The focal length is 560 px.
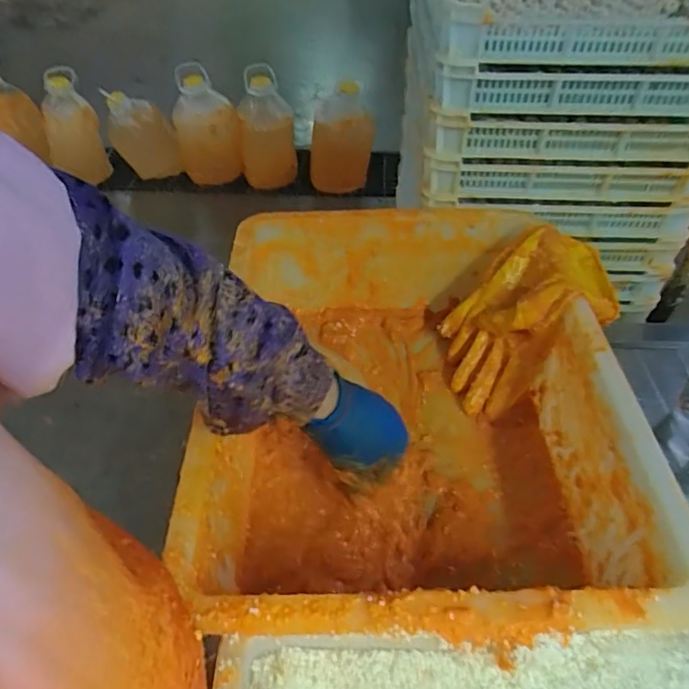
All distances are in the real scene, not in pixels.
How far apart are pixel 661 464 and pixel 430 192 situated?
0.55 m

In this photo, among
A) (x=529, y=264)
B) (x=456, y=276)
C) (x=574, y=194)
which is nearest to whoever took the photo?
(x=529, y=264)

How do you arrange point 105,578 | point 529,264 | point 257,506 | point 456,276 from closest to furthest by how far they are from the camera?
point 105,578 → point 257,506 → point 529,264 → point 456,276

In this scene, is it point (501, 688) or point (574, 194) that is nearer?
point (501, 688)

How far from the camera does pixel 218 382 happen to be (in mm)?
412

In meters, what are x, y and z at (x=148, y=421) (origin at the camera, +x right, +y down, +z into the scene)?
(-0.594, 0.232, 1.701)

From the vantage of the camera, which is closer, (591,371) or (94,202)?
(94,202)

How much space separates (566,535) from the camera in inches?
22.85

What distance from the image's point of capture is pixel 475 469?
25.28 inches

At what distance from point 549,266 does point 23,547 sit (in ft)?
2.09

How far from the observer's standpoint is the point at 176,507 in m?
0.43

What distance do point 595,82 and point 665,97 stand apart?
0.15 metres

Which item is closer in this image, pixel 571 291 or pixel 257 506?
pixel 257 506

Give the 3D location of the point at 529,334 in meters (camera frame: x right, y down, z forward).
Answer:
(0.224, -0.012, 0.681)

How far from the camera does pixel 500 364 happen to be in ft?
2.30

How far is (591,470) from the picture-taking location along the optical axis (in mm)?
561

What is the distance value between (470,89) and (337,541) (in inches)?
26.24

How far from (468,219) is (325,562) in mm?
514

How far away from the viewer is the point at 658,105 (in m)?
0.94

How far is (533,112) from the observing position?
2.844 feet

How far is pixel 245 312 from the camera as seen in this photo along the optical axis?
0.43m

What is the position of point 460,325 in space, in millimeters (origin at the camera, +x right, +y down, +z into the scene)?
(158, -26, 769)

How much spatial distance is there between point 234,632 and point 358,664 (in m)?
0.09
